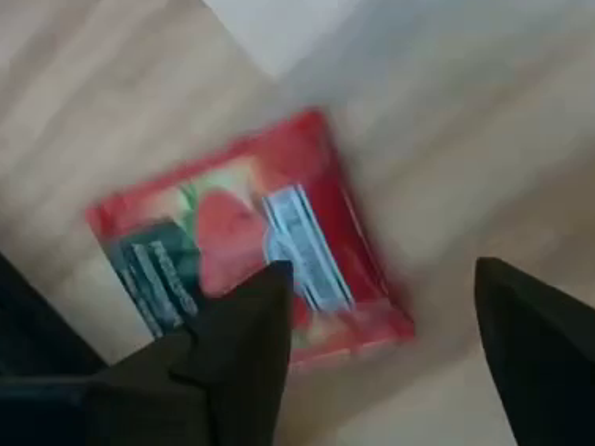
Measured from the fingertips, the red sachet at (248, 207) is 0.046 m away.
